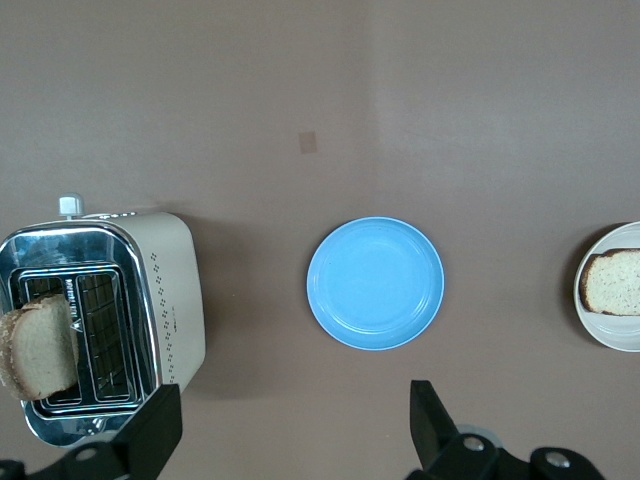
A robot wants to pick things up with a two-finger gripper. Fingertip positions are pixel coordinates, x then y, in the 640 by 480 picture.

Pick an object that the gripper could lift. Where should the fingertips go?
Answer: [[368, 211], [368, 271]]

